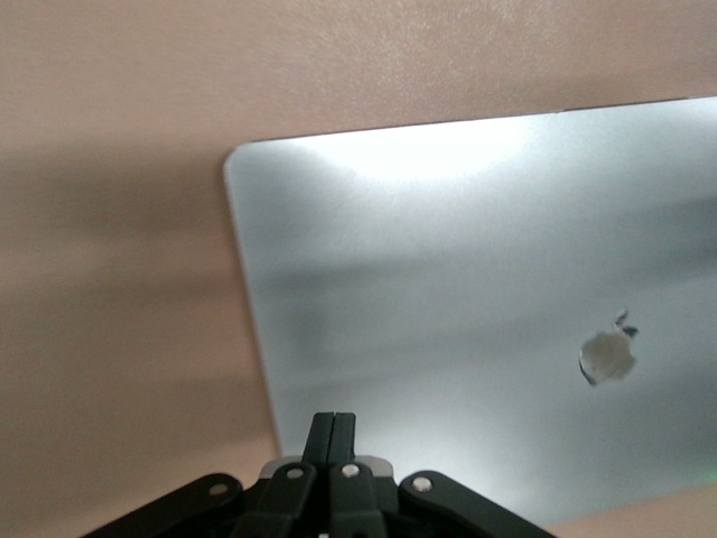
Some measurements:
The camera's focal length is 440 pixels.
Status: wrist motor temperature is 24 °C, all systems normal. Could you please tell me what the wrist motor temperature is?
The wrist motor temperature is 24 °C.
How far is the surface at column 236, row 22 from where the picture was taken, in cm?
~13.8 centimetres.
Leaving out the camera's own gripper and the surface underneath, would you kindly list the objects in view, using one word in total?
Laptop
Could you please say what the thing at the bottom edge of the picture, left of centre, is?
A black gripper
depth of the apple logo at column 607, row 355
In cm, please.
~20.9 centimetres.
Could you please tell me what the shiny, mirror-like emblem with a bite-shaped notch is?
An Apple logo
